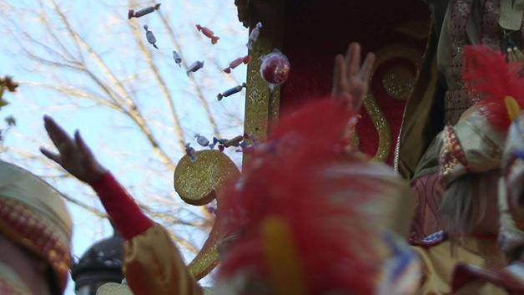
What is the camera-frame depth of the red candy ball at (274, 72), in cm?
1308.6
